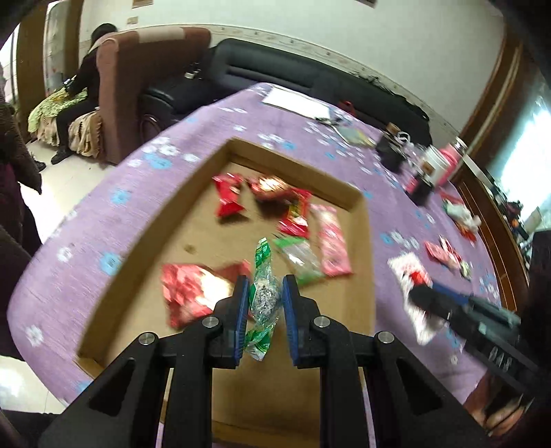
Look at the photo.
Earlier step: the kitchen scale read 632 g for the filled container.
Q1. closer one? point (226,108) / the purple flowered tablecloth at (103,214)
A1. the purple flowered tablecloth at (103,214)

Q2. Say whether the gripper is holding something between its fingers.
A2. Yes, it is.

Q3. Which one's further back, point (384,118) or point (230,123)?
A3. point (384,118)

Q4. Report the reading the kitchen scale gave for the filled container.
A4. The kitchen scale read 632 g.

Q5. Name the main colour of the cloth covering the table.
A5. The cloth is mainly light purple.

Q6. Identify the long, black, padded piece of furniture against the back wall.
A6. It is a sofa.

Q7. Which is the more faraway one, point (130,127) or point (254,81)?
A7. point (254,81)

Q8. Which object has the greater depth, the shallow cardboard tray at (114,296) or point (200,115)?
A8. point (200,115)

